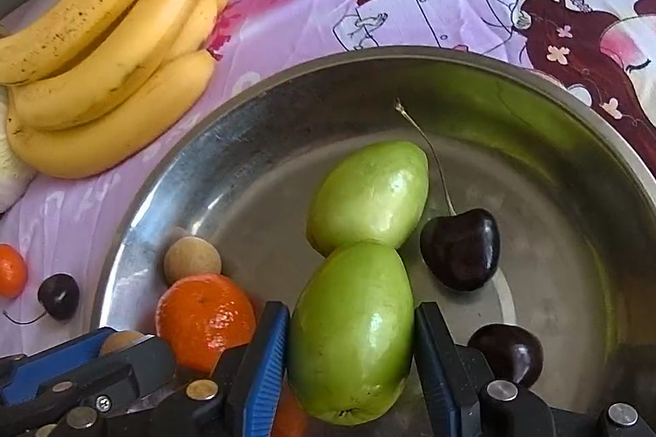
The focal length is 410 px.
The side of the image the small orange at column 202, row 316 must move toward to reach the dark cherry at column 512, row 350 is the right.
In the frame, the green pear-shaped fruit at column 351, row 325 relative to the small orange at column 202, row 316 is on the right.
